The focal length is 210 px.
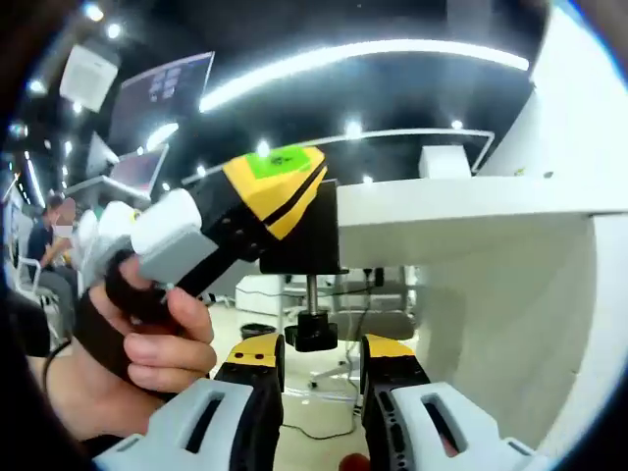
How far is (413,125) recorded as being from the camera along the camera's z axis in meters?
2.81

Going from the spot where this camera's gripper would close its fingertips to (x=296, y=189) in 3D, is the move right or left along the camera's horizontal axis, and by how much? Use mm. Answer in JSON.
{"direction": "left", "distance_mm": 24}

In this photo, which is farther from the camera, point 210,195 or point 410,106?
point 410,106

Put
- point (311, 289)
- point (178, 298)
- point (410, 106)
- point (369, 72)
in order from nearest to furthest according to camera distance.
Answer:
point (178, 298), point (311, 289), point (369, 72), point (410, 106)

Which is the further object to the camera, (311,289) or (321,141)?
(321,141)

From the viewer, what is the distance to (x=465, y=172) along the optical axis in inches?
107.76

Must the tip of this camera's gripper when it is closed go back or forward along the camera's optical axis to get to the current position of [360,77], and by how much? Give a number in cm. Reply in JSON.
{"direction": "forward", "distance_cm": 191.6}

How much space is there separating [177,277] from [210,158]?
14.690 feet

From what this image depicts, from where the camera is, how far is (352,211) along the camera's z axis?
11.8 cm

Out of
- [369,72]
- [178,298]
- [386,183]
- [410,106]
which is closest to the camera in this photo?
[178,298]

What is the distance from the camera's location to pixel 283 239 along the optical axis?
12.4 cm

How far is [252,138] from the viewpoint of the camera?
3.23 meters

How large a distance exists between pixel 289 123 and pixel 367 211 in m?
3.37

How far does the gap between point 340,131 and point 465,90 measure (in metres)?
2.18

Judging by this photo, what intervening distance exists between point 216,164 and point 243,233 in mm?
4613

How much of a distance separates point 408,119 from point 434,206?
342.9 centimetres

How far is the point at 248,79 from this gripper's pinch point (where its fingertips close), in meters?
2.52

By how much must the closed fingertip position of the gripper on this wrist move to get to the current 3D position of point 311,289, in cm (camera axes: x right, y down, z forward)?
(-1.9, -1.8, 1.1)

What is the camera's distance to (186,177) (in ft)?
13.55

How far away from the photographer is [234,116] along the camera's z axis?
2633 mm

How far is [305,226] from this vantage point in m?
0.12

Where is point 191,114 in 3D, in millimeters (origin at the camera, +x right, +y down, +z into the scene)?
(-535, -495, 609)

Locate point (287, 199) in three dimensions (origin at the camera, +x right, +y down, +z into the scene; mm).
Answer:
(-17, -18, 101)

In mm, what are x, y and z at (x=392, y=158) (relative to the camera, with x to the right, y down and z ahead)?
(1342, -1492, 3640)

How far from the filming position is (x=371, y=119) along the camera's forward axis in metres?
2.81

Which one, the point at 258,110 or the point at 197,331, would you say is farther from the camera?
the point at 258,110

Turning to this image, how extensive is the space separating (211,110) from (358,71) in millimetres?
2204
